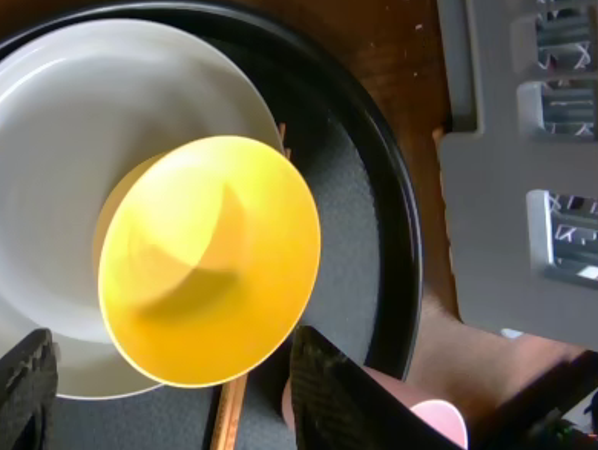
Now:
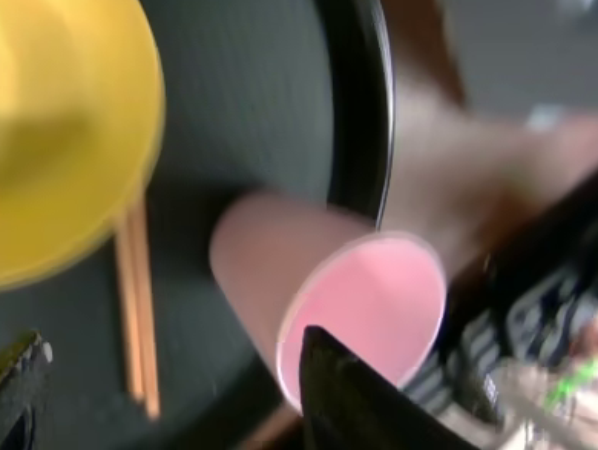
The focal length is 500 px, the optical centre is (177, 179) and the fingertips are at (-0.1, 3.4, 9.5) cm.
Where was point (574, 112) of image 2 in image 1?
[529, 333]
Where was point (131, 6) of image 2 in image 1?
[304, 199]
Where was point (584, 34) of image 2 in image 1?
[546, 284]
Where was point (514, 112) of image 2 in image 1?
[493, 326]
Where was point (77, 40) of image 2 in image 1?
[247, 226]
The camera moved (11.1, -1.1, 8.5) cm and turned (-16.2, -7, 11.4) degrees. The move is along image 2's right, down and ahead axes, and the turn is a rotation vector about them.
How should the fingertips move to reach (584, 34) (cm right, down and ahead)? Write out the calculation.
In image 1: (546, 284)
Lens distortion: small
Without the rotation = (546, 284) rotated by (16.2, 7, -11.4) degrees = (652, 56)
Disparity in x = 652 − 584 = 68 px
Pixels from centre = 652 − 177 = 475 px
Depth = (focal length × move right − pixels from centre × move ahead) / disparity = (500 × 11.1 − 475 × 8.5) / 68 = (5550 − 4037.5) / 68 = 1512.5 / 68 = 22.2 cm
Right of the camera ≈ 18.4 cm
Down from the camera ≈ -6.5 cm
From the fingertips = (right, down, depth) − fingertips = (18.4, -6.5, 22.2) − (-0.1, 3.4, 9.5) = (18.5, -9.9, 12.7) cm
Between the fingers? no
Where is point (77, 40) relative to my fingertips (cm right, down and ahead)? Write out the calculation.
In image 1: (247, 226)
Lens distortion: small
Without the rotation = (247, 226) rotated by (16.2, 7, -11.4) degrees = (306, 62)
Disparity in x = 306 − 77 = 229 px
Pixels from centre = 306 − 177 = 129 px
Depth = (focal length × move right − pixels from centre × move ahead) / disparity = (500 × 11.1 − 129 × 8.5) / 229 = (5550 − 1096.5) / 229 = 4453.5 / 229 = 19.4 cm
Right of the camera = (x − centre x) × depth / focal length = (77 − 177) × 19.4 / 500 = -3.9 cm
Down from the camera = (y − centre y) × depth / focal length = (40 − 179) × 19.4 / 500 = -5.4 cm
From the fingertips = (right, down, depth) − fingertips = (-3.9, -5.4, 19.4) − (-0.1, 3.4, 9.5) = (-3.8, -8.8, 9.9) cm
Between the fingers? no
